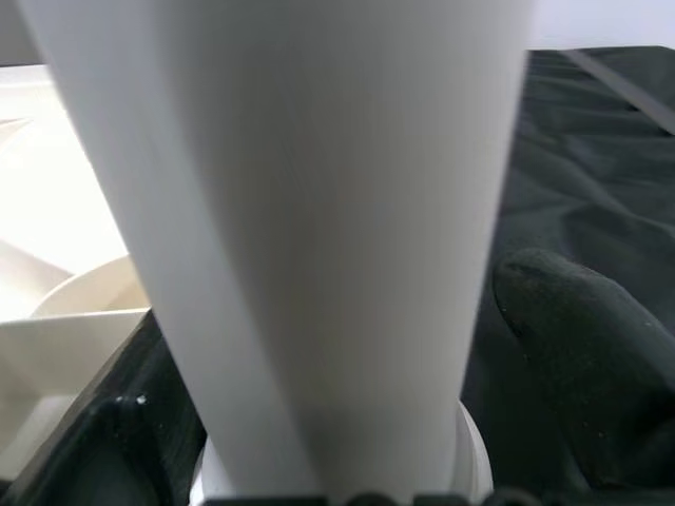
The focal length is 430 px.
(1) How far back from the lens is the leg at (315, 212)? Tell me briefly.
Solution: Approximately 51 mm.
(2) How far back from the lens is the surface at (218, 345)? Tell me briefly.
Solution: Approximately 65 mm.
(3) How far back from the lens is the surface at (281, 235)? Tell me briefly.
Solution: Approximately 53 mm.
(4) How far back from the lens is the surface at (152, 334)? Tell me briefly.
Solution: Approximately 71 mm.
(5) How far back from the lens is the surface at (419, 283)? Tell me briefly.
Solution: Approximately 57 mm.
